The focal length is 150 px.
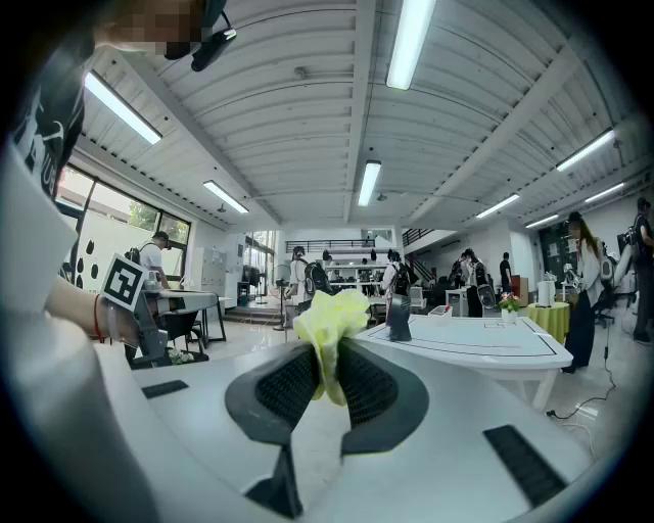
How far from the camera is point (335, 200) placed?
3.372 m

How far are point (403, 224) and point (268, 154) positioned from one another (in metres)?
3.715

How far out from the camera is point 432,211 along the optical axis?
11.646 feet

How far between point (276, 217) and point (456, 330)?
4.252 meters

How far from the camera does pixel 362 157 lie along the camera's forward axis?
2.064 metres

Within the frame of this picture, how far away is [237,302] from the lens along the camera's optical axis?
172.52 inches

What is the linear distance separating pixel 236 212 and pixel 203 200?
3.052 ft

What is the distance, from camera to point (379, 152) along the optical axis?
6.338 ft

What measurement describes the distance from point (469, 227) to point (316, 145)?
16.253 feet

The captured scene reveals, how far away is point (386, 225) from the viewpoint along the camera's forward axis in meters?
4.136

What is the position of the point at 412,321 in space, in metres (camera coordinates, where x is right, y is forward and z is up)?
(0.491, 0.837, -0.347)

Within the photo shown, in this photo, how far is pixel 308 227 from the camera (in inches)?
169.16

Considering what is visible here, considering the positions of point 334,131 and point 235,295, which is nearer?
point 334,131

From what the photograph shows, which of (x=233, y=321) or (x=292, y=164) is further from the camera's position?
(x=233, y=321)

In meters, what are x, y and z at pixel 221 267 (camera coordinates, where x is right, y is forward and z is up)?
(-2.964, 3.662, -0.089)

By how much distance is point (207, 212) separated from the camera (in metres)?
3.431

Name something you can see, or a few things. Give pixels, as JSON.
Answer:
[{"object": "white table", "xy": [480, 336]}]

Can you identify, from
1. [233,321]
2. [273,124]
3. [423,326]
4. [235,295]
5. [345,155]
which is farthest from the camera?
[235,295]
